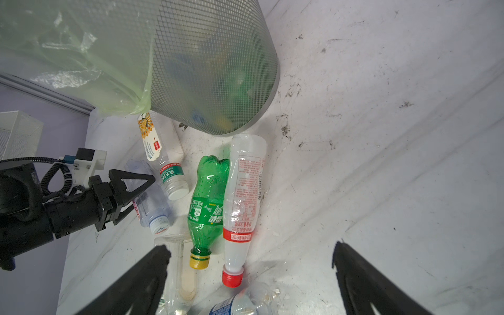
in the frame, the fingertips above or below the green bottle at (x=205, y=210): below
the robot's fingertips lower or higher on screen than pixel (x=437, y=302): higher
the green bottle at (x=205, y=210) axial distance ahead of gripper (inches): 5.5
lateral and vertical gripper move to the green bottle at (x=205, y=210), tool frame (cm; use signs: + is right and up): [-6.8, -10.4]
